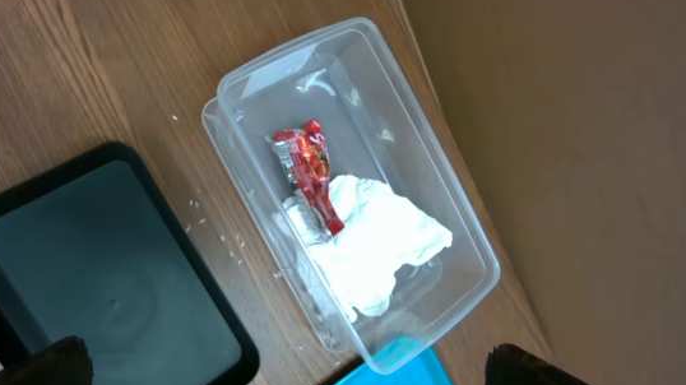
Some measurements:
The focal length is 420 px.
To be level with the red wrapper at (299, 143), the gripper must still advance thirty-nine centimetres.
